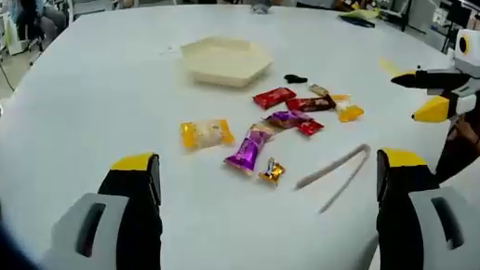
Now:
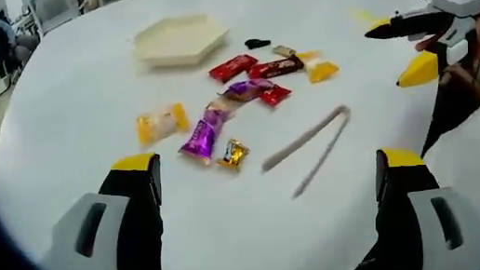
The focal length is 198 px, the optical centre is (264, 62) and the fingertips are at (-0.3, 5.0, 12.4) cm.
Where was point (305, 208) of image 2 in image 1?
[327, 223]
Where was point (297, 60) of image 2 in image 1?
[330, 100]
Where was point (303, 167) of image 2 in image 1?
[329, 190]
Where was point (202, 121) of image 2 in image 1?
[248, 139]
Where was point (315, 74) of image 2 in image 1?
[344, 114]
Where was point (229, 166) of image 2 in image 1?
[269, 180]
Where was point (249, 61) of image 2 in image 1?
[289, 94]
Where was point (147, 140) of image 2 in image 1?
[191, 146]
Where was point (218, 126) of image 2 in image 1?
[260, 145]
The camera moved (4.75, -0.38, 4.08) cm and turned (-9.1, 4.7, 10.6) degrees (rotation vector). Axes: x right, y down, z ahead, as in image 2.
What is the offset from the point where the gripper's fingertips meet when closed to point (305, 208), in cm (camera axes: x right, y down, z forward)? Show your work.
Match in image 1: (327, 223)
Lens distortion: too large to triangulate
Estimated depth ~ 15.2 cm
Right of the camera ~ 4.0 cm
Down from the camera ~ 14.3 cm
Offset = (right, down, depth) - fingertips = (4.0, 14.3, 15.2) - (-0.3, 5.0, 12.4) = (4.3, 9.3, 2.8) cm
Is that point where the fingertips would close? no
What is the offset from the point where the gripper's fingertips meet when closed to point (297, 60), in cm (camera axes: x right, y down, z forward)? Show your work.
Match in image 1: (330, 100)
Lens distortion: too large to triangulate
Estimated depth ~ 34.4 cm
Right of the camera = (x - centre x) * depth / focal length = (297 - 264) * 34.4 / 198 = 5.7 cm
Down from the camera = (y - centre y) * depth / focal length = (60 - 62) * 34.4 / 198 = -0.3 cm
Offset = (right, down, depth) - fingertips = (5.7, -0.3, 34.4) - (-0.3, 5.0, 12.4) = (6.0, -5.3, 22.0) cm
Is that point where the fingertips would close? no
